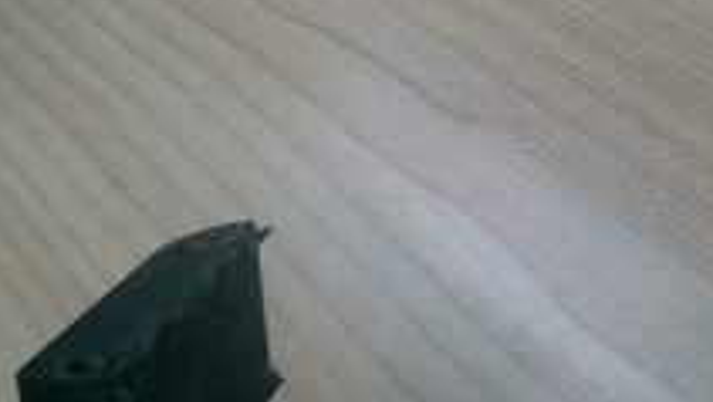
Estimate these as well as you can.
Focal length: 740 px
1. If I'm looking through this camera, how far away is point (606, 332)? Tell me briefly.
Somewhere near 4.5 in.
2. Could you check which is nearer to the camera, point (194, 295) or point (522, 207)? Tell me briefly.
The closer one is point (194, 295).
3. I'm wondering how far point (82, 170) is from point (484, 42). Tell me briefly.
My estimate is 3.3 in.
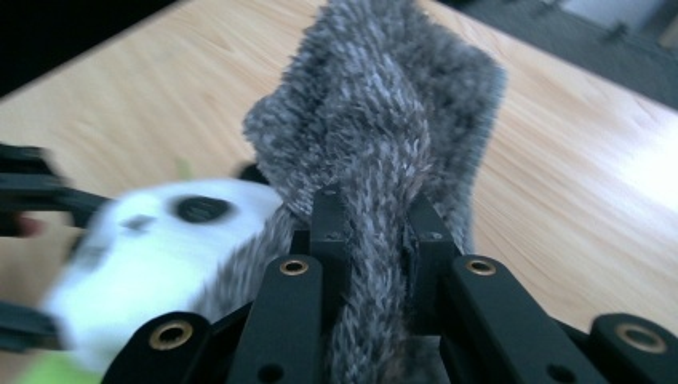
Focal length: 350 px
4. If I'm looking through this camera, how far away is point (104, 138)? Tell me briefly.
Somewhere near 12.5 in.
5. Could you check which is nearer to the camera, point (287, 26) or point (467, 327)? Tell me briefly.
The closer one is point (467, 327).
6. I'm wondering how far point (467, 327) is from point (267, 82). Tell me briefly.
My estimate is 12.2 in.
